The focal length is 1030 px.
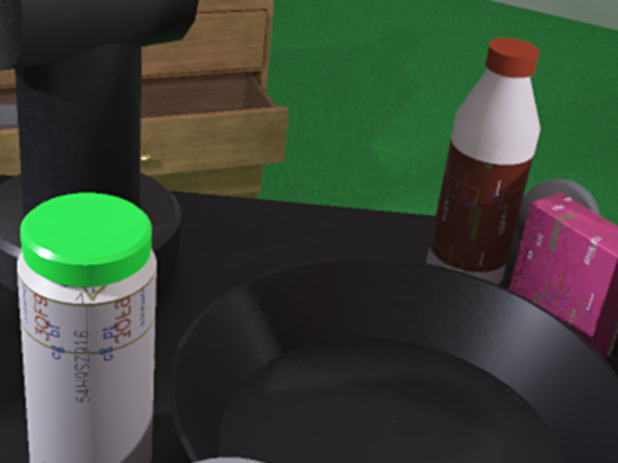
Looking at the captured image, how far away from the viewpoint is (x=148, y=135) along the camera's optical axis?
1717mm

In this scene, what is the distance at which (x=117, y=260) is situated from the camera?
42.7 cm

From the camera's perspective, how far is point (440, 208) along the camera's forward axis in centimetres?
67.8

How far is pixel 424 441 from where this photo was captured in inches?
21.92

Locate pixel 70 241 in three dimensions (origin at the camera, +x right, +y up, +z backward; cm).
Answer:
(-10.0, -0.4, -43.1)

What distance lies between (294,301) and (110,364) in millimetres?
179

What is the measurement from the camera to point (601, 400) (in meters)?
0.554

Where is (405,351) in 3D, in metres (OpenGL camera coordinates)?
(0.058, -0.072, -0.621)

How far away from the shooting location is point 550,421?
1.895 ft

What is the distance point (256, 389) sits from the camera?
0.579m

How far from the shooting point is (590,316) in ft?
2.006
